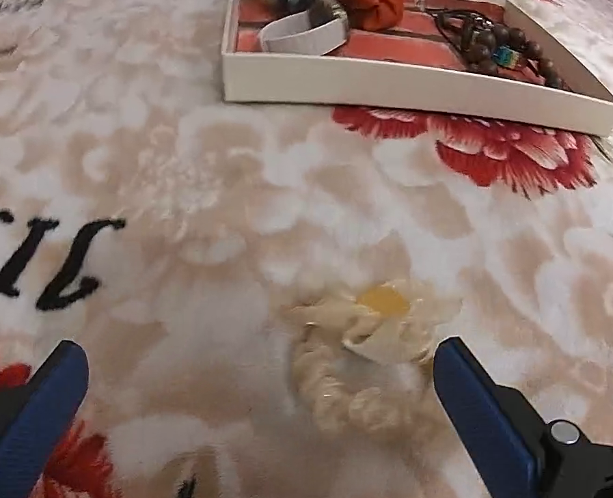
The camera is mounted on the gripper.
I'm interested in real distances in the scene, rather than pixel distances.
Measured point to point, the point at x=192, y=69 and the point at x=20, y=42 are 225 millimetres apart.
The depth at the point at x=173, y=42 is 312 millimetres.
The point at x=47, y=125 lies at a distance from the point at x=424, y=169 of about 245 millimetres.
